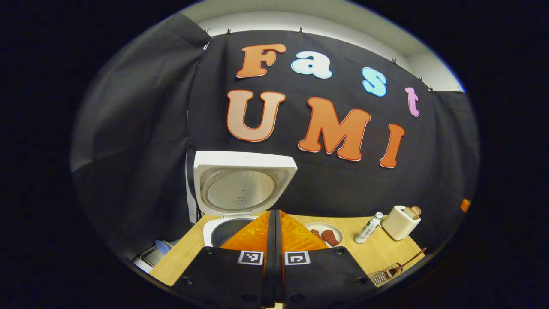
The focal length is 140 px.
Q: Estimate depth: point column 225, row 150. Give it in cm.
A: 80.4 centimeters
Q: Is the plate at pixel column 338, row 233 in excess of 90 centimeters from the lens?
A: nope
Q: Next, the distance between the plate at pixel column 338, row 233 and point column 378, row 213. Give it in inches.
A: 8.5 inches
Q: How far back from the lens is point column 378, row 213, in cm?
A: 40.6 centimeters
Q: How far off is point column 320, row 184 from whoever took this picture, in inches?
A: 28.3 inches
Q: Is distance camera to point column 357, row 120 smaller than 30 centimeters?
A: nope
